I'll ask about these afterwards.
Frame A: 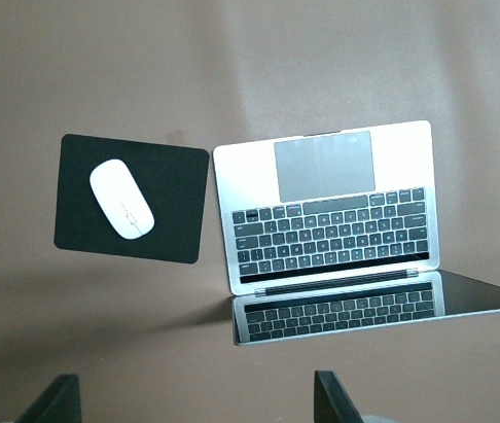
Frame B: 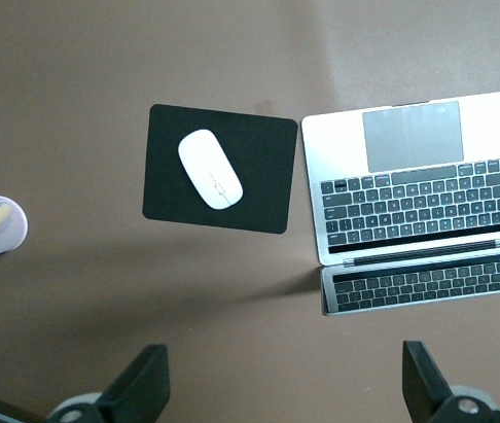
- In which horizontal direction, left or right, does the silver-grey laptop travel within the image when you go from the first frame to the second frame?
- right
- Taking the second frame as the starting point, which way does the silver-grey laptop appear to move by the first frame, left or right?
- left
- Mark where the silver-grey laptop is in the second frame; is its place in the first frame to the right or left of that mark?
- left
